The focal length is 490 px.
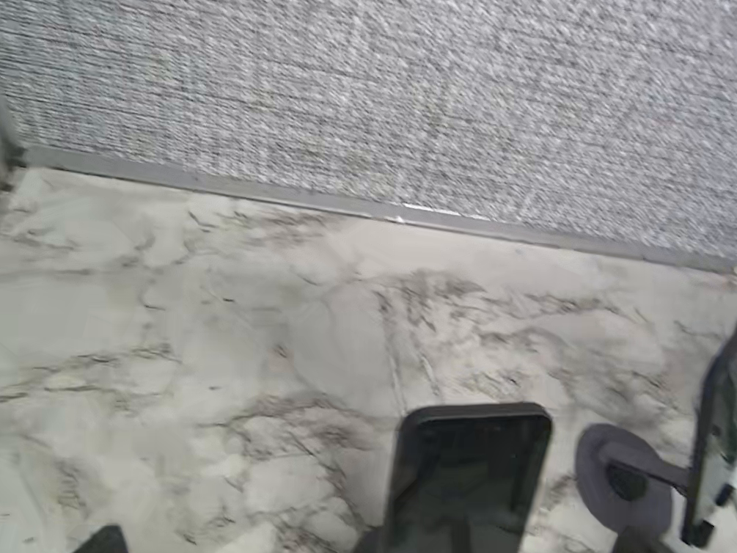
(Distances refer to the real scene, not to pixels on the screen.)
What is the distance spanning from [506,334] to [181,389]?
0.918ft

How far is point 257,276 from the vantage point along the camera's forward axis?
0.433 metres

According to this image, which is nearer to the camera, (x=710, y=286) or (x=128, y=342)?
(x=128, y=342)

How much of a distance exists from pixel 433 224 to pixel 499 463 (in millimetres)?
331

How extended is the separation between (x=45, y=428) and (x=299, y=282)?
0.691 feet

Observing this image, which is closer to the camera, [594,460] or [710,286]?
[594,460]

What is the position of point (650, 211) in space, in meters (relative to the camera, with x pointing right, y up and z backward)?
(0.317, 0.068, -0.554)

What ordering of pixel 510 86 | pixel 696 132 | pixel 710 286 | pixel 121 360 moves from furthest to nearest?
1. pixel 710 286
2. pixel 696 132
3. pixel 510 86
4. pixel 121 360

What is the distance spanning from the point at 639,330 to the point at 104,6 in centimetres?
55.0

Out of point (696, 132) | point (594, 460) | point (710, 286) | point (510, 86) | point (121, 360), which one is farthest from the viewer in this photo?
point (710, 286)

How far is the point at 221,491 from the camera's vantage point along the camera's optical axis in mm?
333

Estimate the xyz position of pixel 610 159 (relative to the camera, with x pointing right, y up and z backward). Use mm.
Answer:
(250, 113, -507)

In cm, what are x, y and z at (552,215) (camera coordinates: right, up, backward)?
(20.9, 6.4, -55.8)

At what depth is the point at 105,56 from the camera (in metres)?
0.428

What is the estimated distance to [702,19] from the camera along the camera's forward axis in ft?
1.328

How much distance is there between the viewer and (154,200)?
45.6 cm

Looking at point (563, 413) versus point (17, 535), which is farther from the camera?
point (563, 413)

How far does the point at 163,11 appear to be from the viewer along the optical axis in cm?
40.0

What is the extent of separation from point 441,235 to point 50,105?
39.2 centimetres

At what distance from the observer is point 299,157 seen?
1.648 feet

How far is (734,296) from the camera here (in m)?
0.537

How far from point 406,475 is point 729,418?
0.724 feet

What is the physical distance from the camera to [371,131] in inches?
19.03
